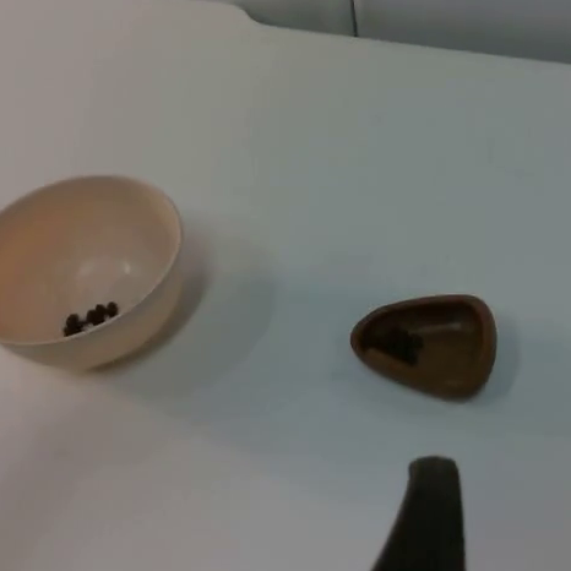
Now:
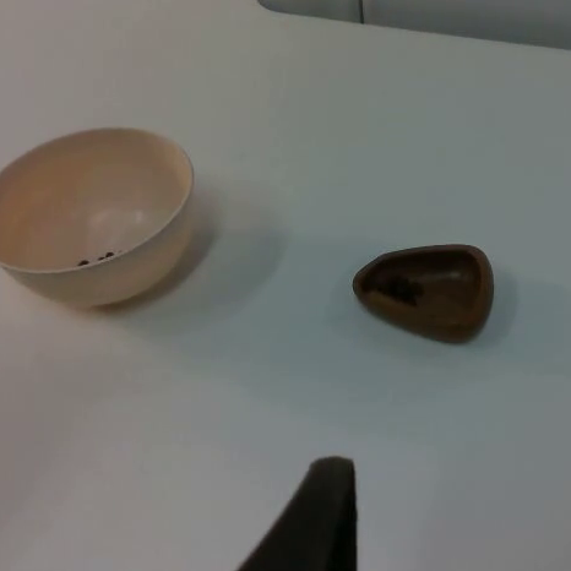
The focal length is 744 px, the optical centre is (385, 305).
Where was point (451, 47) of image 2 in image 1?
[448, 62]
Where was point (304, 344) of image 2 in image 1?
[302, 405]
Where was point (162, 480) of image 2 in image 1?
[159, 561]
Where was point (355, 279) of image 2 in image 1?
[353, 335]
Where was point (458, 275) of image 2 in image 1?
[460, 326]
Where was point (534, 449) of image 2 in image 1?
[541, 520]
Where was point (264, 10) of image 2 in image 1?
[252, 24]
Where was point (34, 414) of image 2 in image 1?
[27, 488]
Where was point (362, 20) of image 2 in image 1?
[355, 32]
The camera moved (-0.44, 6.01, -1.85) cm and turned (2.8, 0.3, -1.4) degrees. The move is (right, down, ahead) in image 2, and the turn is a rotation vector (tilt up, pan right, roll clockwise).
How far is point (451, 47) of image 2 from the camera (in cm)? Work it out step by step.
In image 1: (448, 62)
Lens distortion: small
Without the rotation = (448, 62) rotated by (-2.8, -0.3, 1.4) degrees = (449, 103)
Disparity in y = 103 − 47 = 56 px
Pixels from centre = 103 − 305 = -202 px
Depth = (focal length × move down − pixels from centre × move ahead) ÷ disparity = (744 × 6.01 − (-202) × (-1.85)) ÷ 56 = (4471.44 − 373.7) ÷ 56 = 4097.74 ÷ 56 = 73.2 cm
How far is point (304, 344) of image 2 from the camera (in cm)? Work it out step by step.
In image 1: (302, 405)
Lens distortion: small
Without the rotation = (302, 405) rotated by (-2.8, -0.3, 1.4) degrees = (295, 440)
Disparity in y = 440 − 344 = 96 px
Pixels from centre = 440 − 305 = 135 px
Depth = (focal length × move down − pixels from centre × move ahead) ÷ disparity = (744 × 6.01 − 135 × (-1.85)) ÷ 96 = (4471.44 − (-249.75)) ÷ 96 = 4721.19 ÷ 96 = 49.2 cm
